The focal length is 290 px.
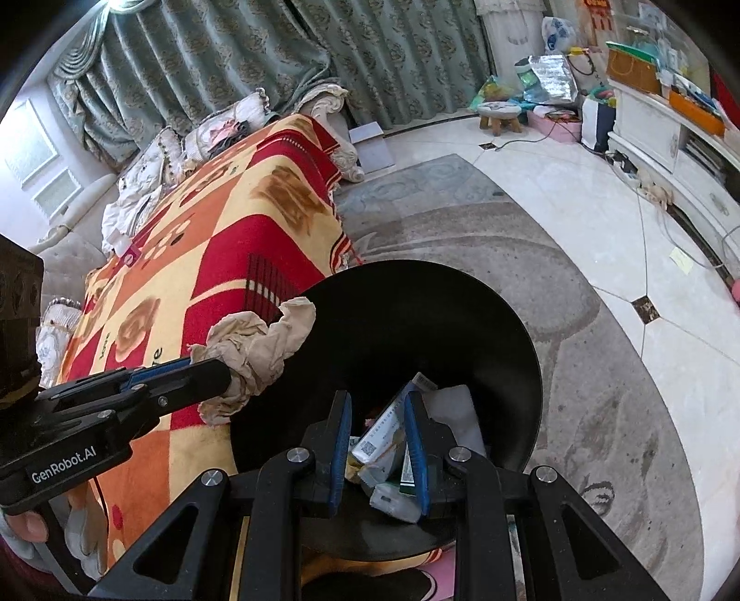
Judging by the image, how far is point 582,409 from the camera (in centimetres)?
48.0

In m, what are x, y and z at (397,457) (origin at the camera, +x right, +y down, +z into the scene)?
(0.025, 0.129, 0.266)

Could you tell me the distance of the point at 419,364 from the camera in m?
0.307

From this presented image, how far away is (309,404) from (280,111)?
166.6cm

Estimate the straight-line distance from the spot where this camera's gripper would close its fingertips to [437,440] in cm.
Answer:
4.7

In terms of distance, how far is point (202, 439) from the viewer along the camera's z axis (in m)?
0.163

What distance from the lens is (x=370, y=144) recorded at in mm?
1194

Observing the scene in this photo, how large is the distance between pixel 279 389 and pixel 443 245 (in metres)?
0.776

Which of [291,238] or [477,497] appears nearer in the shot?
[477,497]

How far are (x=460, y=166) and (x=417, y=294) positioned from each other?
3.958 feet

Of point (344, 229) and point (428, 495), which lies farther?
point (344, 229)

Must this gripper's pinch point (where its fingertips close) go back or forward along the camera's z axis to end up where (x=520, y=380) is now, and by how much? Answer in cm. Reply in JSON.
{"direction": "forward", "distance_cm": 3.0}

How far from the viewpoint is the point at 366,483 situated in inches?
10.20

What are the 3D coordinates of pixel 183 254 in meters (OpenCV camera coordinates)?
(-0.282, -0.111, 0.349)

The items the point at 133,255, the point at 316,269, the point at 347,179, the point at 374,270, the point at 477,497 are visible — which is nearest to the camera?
the point at 477,497

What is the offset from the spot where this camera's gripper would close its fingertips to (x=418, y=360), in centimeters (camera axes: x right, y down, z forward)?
(4.8, -0.3, 17.1)

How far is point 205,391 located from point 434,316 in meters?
0.179

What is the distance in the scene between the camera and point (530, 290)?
0.679 metres

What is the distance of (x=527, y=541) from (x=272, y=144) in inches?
29.64

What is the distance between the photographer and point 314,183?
21.49 inches

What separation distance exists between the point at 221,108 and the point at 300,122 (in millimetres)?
1112

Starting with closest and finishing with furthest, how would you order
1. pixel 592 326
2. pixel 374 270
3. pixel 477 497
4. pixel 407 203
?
pixel 477 497 → pixel 374 270 → pixel 592 326 → pixel 407 203

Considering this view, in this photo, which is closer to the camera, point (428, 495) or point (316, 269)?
point (428, 495)

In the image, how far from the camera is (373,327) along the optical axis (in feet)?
0.851

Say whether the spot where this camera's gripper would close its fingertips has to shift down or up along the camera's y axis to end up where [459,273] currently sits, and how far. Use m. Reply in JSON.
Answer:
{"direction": "up", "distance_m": 0.073}

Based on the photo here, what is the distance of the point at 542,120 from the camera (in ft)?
3.460

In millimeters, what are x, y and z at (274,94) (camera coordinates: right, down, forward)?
(-579, -1396, 1192)
